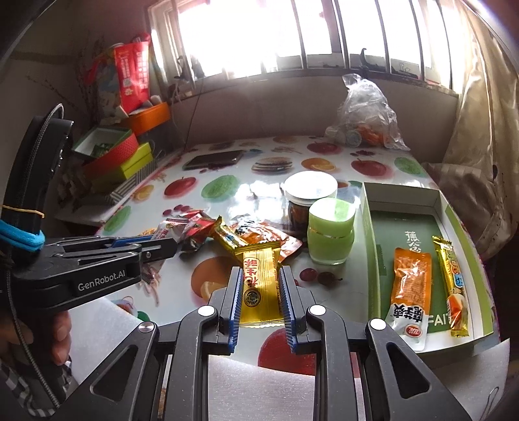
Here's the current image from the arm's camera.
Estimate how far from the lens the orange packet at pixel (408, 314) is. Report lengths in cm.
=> approx. 14 centimetres
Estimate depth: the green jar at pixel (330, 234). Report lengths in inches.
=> approx. 7 inches
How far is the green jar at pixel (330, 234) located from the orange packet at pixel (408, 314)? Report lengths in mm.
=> approx. 120 millimetres
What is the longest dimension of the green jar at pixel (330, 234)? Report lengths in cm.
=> approx. 8 centimetres
